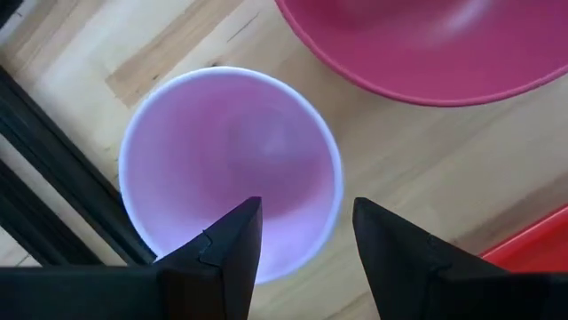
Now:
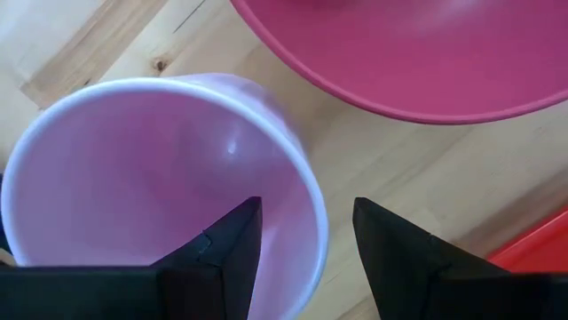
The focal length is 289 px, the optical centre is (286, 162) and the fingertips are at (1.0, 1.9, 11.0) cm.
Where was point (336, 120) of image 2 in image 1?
[358, 117]
